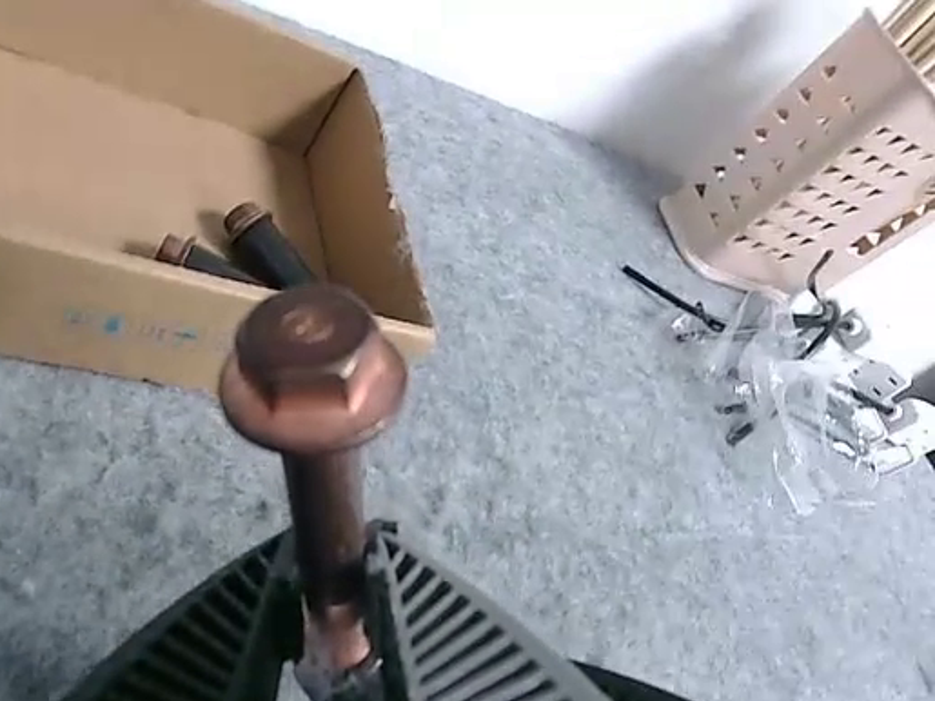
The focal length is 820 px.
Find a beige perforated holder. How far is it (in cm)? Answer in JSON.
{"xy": [832, 171], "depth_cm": 48.9}
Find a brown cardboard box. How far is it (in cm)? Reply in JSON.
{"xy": [118, 122], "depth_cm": 32.3}
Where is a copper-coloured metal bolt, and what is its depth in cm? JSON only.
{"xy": [311, 380], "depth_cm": 9.0}
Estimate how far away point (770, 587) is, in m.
0.38
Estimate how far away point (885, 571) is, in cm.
43.6
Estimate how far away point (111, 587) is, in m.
0.22
